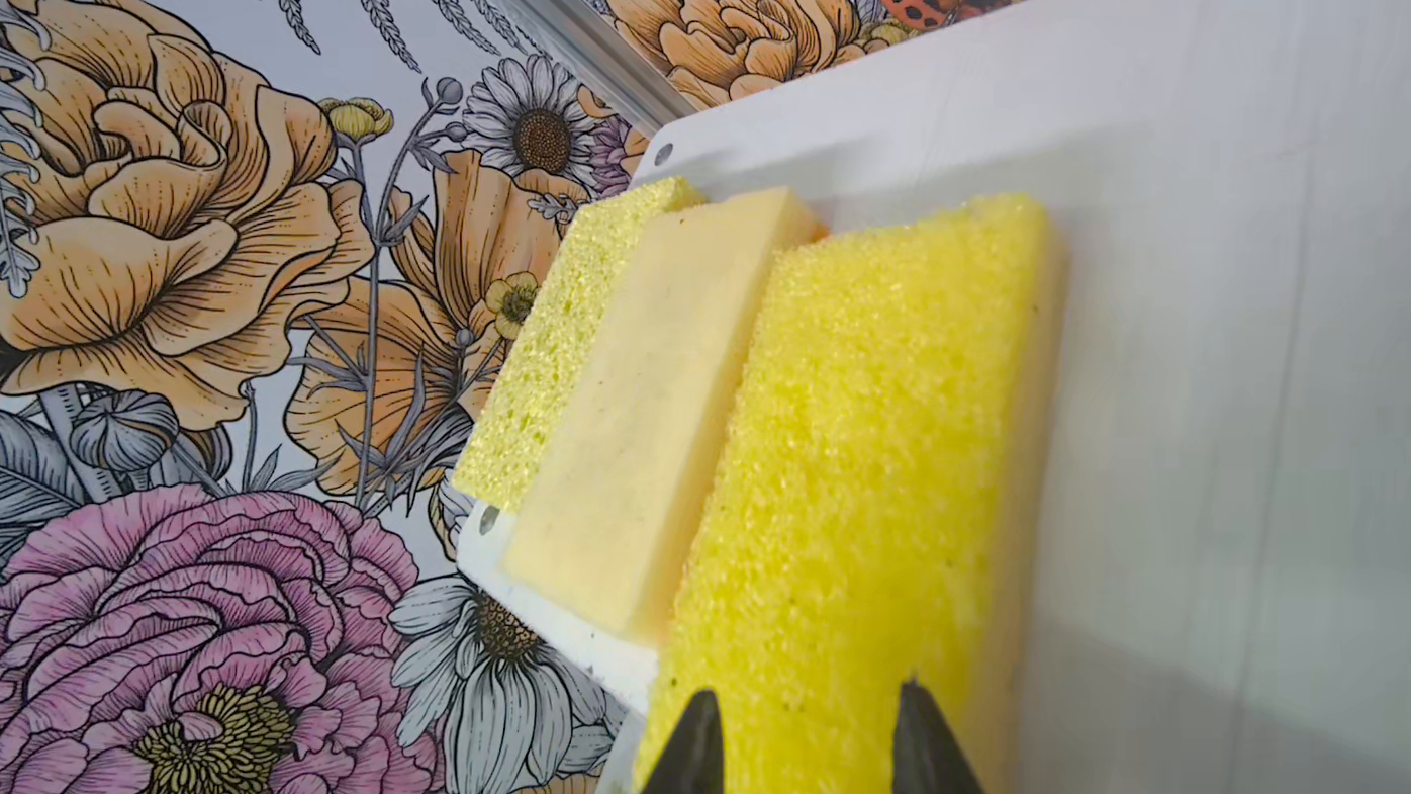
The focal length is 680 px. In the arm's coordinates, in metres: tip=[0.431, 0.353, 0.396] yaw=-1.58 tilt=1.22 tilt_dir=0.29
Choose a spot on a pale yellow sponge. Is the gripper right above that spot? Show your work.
Pale yellow sponge: pixel (855, 575)
Going straight down, the gripper lands at: (870, 741)
Offset right in the image: about 0.000 m
Offset up in the image: about 0.024 m
Image right, in the arm's axes = (cos(yaw), sin(yaw)) = (cos(-1.58), sin(-1.58)) = (-0.009, -1.000)
Image up, in the arm's axes = (-sin(yaw), cos(yaw)) = (1.000, -0.009)
Move = offset right * image right + offset up * image up = 0.000 * (-0.009, -1.000) + 0.024 * (1.000, -0.009) = (0.024, 0.000) m
Goal = tip + move = (0.431, 0.353) + (0.024, 0.000) = (0.455, 0.353) m
Distance to move = sqrt(0.024^2 + 0.000^2) = 0.024 m
Lined up (within 0.02 m)? 0.024 >= 0.02, so no
